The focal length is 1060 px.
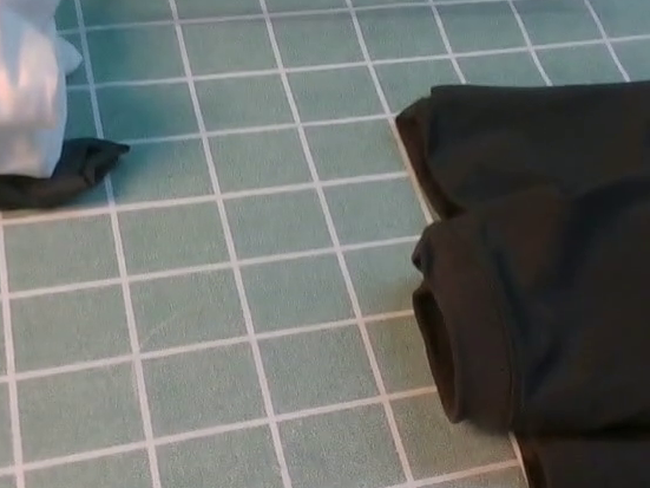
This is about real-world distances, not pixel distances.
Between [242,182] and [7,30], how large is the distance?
12.2cm

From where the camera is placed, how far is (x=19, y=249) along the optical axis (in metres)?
0.47

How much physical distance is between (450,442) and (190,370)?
11.0 cm

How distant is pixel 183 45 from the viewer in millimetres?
558

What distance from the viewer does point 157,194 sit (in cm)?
49.8

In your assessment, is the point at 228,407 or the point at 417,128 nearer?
the point at 228,407

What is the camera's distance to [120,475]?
16.31 inches

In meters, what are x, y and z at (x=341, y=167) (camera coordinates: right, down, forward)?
(0.008, -0.037, 0.518)

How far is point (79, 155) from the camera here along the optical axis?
1.604 ft

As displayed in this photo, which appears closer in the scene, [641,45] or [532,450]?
[532,450]

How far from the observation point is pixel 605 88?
21.88 inches

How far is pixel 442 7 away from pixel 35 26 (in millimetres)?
231

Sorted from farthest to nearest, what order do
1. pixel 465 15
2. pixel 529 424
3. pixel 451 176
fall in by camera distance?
pixel 465 15, pixel 451 176, pixel 529 424

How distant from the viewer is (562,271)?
0.44 meters

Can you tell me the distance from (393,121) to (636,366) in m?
0.19

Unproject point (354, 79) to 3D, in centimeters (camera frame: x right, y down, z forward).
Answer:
(1.5, -8.6, 55.5)

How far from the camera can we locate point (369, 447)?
430 mm

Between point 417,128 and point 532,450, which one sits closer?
point 532,450

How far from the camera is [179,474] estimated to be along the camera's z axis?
417 mm

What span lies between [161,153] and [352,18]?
5.57 inches

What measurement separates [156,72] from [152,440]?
20.3 cm

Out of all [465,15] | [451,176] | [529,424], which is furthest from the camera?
[465,15]

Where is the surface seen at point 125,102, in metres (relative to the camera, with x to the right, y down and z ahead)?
(-0.097, -0.069, 0.531)
